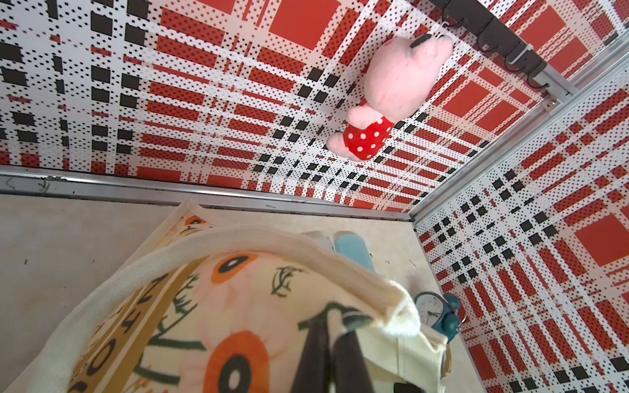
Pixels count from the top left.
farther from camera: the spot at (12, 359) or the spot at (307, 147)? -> spot at (307, 147)
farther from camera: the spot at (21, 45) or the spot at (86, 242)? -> spot at (86, 242)
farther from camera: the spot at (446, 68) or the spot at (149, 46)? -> spot at (446, 68)
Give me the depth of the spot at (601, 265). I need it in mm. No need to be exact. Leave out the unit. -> 523
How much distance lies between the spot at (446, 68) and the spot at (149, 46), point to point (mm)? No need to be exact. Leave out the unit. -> 440
